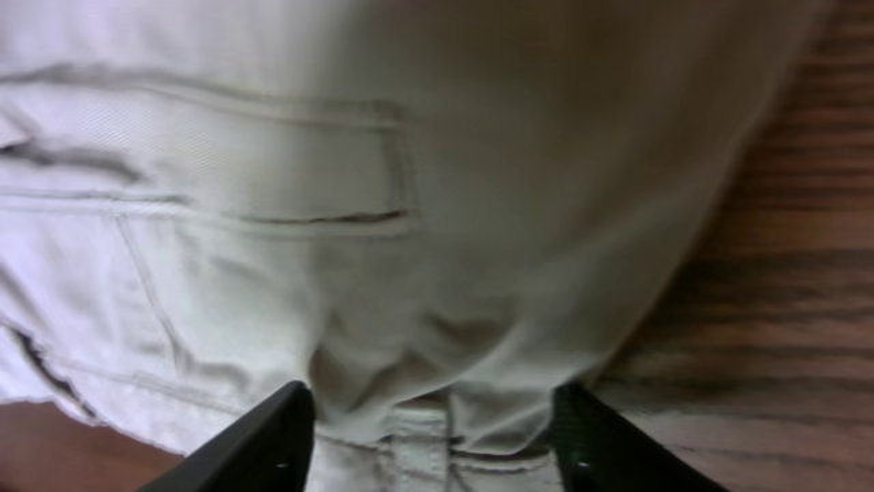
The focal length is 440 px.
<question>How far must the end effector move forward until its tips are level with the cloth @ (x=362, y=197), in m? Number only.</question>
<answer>0.020</answer>
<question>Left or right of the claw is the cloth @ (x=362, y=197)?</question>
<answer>left</answer>
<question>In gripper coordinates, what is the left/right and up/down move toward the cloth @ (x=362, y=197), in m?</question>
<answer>0.015 left, 0.040 up</answer>
